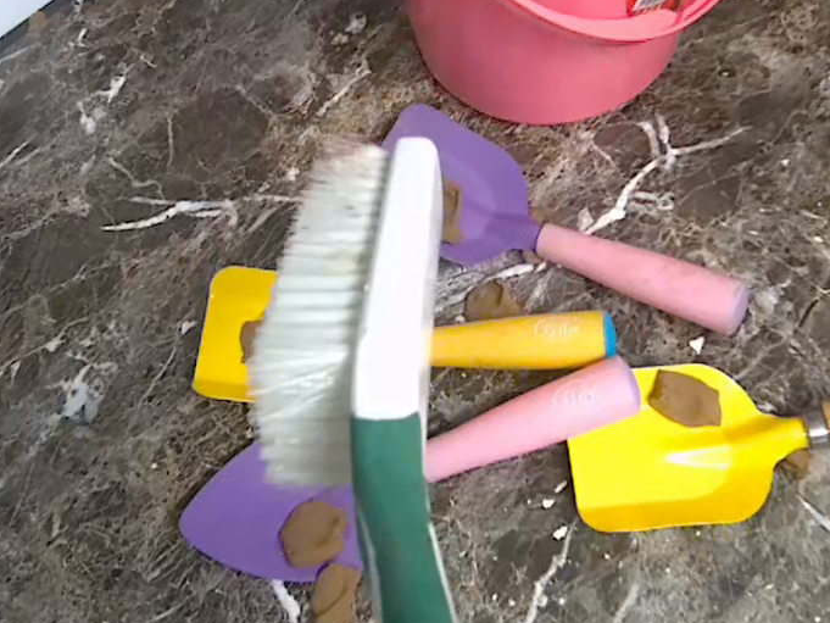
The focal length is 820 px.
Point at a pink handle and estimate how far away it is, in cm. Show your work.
Pixel: (688, 290)
Edges: (538, 238), (745, 311)
Apparent size = sqrt((745 - 538)**2 + (311 - 238)**2) = 219 px
Physical size ~ 10.3 cm
Distance from the camera = focal length * physical size / apparent size = 820 * 10.3 / 219 = 38.6 cm
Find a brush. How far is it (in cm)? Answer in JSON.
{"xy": [313, 346], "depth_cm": 13.0}
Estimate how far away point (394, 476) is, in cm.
11.2
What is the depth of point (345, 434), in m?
0.128
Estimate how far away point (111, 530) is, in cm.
39.3
